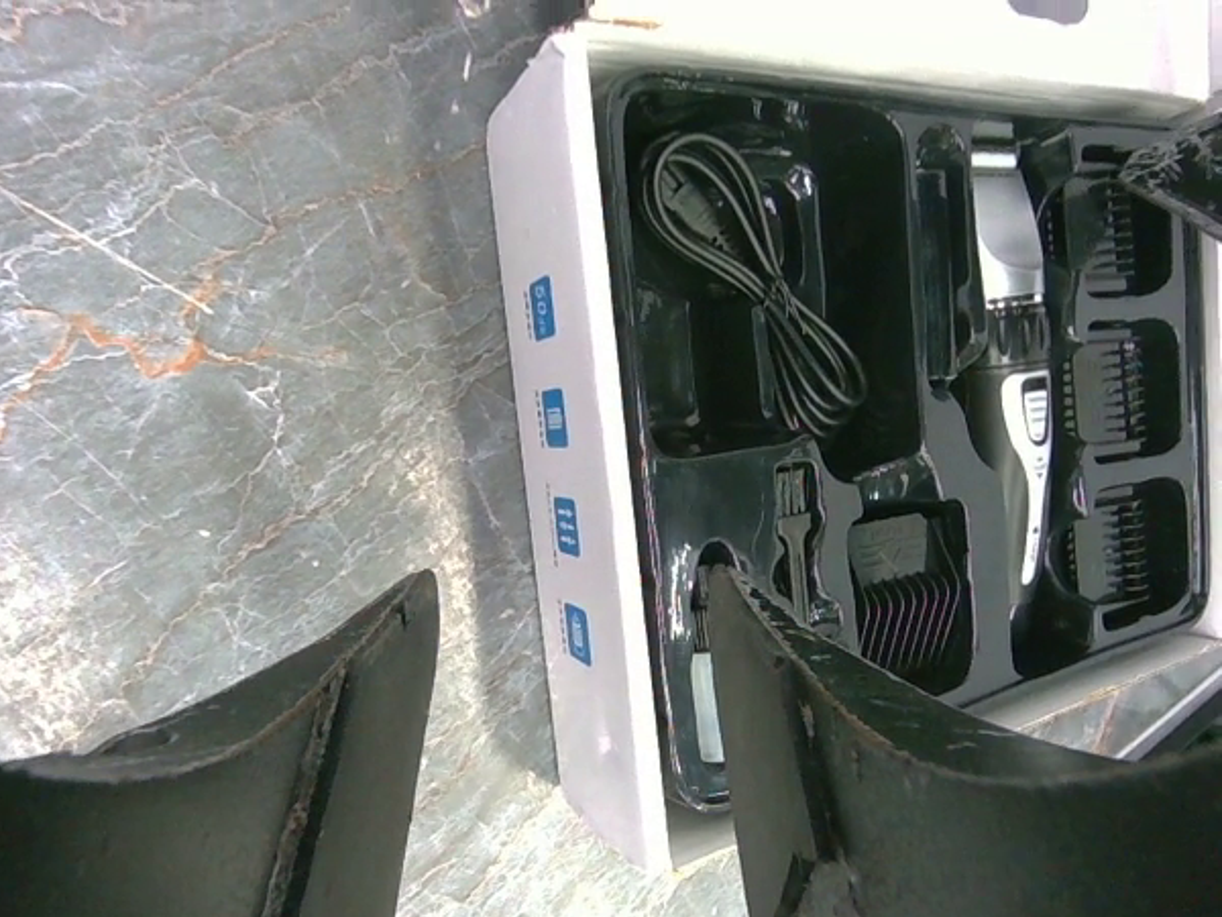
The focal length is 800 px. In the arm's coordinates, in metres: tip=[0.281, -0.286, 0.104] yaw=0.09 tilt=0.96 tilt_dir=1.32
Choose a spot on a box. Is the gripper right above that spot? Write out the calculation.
Box: pixel (1133, 62)
Spot straight below the gripper: (440, 559)
Gap right in the image ≈ 0.224 m
Gap up in the image ≈ 0.166 m
Image right, in the arm's axes = (cos(yaw), sin(yaw)) = (cos(0.09), sin(0.09)) = (0.996, 0.090)
Image up, in the arm's axes = (-sin(yaw), cos(yaw)) = (-0.090, 0.996)
Move = gap right × image right + gap up × image up = 0.224 × (0.996, 0.090) + 0.166 × (-0.090, 0.996) = (0.208, 0.185) m
New position = tip + move = (0.281, -0.286) + (0.208, 0.185) = (0.489, -0.101) m
Length of the move = √(0.208² + 0.185²) = 0.278 m
Lined up (within 0.02 m)? 0.278 ≥ 0.02, so no
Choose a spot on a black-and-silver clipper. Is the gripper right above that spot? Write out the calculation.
Black-and-silver clipper: pixel (1007, 396)
Spot straight below the gripper: (440, 559)
Gap right in the image ≈ 0.176 m
Gap up in the image ≈ 0.050 m
Image right, in the arm's axes = (cos(yaw), sin(yaw)) = (cos(0.09), sin(0.09)) = (0.996, 0.090)
Image up, in the arm's axes = (-sin(yaw), cos(yaw)) = (-0.090, 0.996)
Move = gap right × image right + gap up × image up = 0.176 × (0.996, 0.090) + 0.050 × (-0.090, 0.996) = (0.171, 0.066) m
New position = tip + move = (0.281, -0.286) + (0.171, 0.066) = (0.452, -0.220) m
Length of the move = √(0.171² + 0.066²) = 0.183 m
Lined up (within 0.02 m)? 0.183 ≥ 0.02, so no
